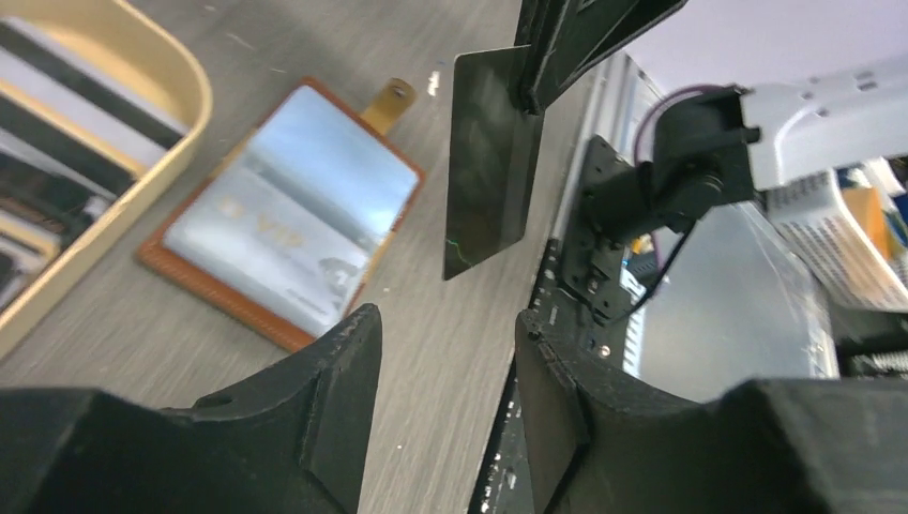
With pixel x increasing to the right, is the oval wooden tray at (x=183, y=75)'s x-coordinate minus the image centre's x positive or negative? Negative
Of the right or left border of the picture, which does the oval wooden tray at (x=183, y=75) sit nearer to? Left
